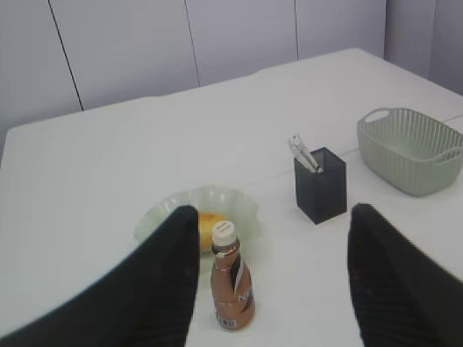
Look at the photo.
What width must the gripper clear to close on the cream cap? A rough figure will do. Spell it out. Three centimetres
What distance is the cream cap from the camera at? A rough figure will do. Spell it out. Fifty-four centimetres
